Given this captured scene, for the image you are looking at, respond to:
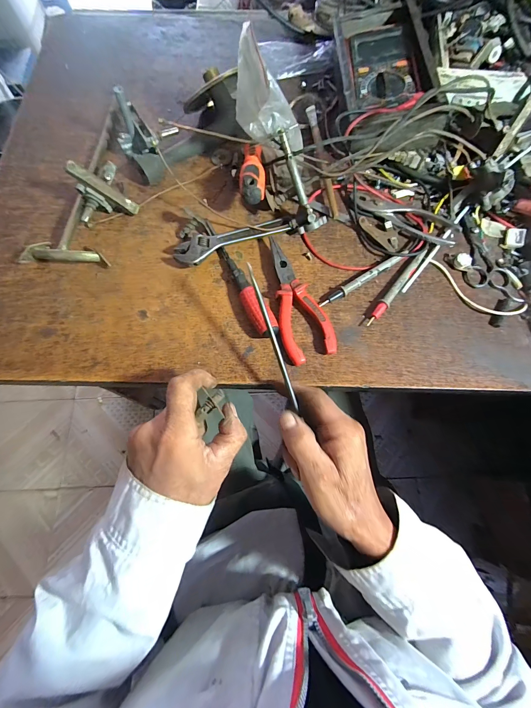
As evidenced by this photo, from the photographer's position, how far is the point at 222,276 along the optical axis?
1.140ft

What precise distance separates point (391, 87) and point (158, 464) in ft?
1.667

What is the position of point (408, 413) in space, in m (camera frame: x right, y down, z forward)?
(0.512, 0.212, 1.088)

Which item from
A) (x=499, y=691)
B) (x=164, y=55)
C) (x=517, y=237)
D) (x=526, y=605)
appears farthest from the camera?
(x=526, y=605)

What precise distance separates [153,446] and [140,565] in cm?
8.9

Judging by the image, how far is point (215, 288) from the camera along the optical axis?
344 millimetres

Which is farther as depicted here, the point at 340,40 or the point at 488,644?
the point at 340,40

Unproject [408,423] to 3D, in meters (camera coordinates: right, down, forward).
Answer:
(0.516, 0.250, 1.098)

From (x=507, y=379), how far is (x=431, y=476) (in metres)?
0.909

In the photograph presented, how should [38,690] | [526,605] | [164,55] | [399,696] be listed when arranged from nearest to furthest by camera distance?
[399,696] → [38,690] → [164,55] → [526,605]

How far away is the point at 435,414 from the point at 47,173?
3.755 feet

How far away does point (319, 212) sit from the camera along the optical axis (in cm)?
37.2

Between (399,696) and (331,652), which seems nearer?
(399,696)

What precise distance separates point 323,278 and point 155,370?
0.213 meters

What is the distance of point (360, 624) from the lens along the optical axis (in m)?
0.295

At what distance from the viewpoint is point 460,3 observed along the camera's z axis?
1.357 feet

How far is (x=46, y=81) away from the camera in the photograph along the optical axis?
43.9 cm

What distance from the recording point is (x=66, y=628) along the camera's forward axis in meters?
0.238

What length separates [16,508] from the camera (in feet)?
3.359

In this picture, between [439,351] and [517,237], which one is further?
[517,237]

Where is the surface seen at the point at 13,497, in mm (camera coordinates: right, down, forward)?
(-857, 489, 1032)

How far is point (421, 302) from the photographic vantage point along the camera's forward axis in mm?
343

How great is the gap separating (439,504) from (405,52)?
3.907 ft
